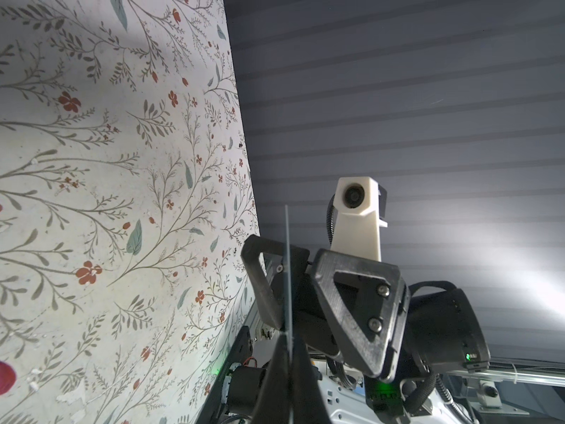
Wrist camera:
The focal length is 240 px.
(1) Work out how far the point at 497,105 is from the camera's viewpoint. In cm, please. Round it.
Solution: It's 45 centimeters away.
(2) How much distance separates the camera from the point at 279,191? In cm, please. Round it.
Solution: Estimated at 60 centimeters.
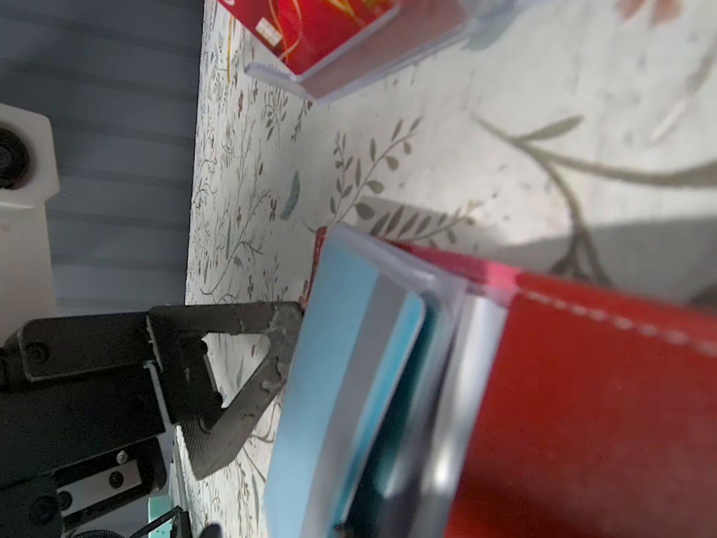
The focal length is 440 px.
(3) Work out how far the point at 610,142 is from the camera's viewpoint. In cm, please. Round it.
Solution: It's 7 centimeters away.
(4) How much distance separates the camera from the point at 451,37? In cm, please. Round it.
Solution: Estimated at 11 centimeters.
